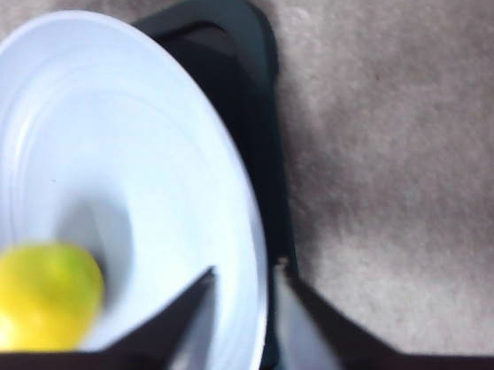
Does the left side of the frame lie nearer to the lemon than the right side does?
yes
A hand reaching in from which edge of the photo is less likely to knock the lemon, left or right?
right
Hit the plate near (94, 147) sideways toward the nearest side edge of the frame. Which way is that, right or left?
left
